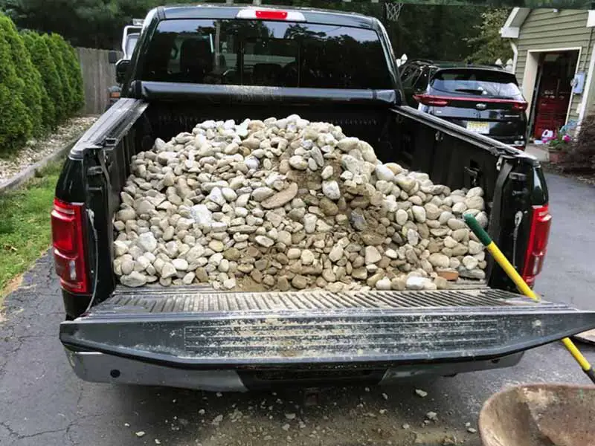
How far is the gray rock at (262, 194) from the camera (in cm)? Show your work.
Endpoints: (253, 199), (271, 189)
Actual size ≈ 12.4 cm
Apparent size = √((271 - 253)² + (199 - 189)²) = 21 px
Focal length ≈ 540 px
Depth = focal length · actual size / apparent size = 540 · 12.4 / 21 = 318.9 cm
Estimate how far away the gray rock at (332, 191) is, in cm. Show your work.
Endpoints: (331, 179), (331, 199)
Actual size ≈ 11.6 cm
Apparent size = 199 - 179 = 20 px
Depth = focal length · actual size / apparent size = 540 · 11.6 / 20 = 313.2 cm
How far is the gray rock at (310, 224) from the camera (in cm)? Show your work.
Endpoints: (310, 213), (310, 233)
Actual size ≈ 11.4 cm
Apparent size = 233 - 213 = 20 px
Depth = focal length · actual size / apparent size = 540 · 11.4 / 20 = 307.8 cm
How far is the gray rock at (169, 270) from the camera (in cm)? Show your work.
Endpoints: (168, 262), (168, 277)
Actual size ≈ 8.1 cm
Apparent size = 277 - 262 = 15 px
Depth = focal length · actual size / apparent size = 540 · 8.1 / 15 = 291.6 cm
